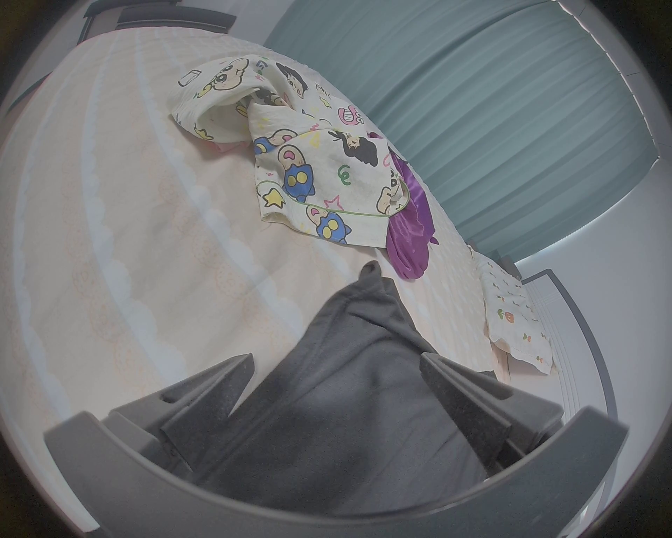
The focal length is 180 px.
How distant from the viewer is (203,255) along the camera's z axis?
0.342 ft

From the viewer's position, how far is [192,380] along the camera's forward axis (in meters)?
0.055

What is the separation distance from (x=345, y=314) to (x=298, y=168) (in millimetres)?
144

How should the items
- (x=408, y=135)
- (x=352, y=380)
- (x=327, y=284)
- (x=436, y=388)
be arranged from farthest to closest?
(x=408, y=135) → (x=327, y=284) → (x=352, y=380) → (x=436, y=388)

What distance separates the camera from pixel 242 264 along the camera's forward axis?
12.0 centimetres

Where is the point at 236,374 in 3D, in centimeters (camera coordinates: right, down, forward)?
(-4.8, 5.1, 7.3)

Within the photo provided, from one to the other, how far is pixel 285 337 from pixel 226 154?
0.588 ft

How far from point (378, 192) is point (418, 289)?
15.9cm

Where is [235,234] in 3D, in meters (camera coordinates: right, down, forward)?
(-0.075, -0.026, 0.125)

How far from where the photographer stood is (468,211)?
45.00 inches

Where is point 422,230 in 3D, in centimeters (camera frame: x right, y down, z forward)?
(12.6, -5.6, 24.6)

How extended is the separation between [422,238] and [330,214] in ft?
0.460

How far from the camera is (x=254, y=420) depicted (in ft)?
0.259

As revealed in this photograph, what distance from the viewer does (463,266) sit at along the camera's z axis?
0.596 metres

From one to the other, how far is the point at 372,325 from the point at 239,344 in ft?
0.354

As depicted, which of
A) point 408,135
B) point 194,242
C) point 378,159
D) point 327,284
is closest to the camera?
point 194,242

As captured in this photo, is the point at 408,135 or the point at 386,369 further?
the point at 408,135

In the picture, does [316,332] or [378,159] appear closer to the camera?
[316,332]

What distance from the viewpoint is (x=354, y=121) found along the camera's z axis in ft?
0.747

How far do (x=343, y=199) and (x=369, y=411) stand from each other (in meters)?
0.204

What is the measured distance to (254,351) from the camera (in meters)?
0.101

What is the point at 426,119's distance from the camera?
0.970 metres

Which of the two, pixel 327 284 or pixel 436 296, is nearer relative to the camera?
pixel 327 284
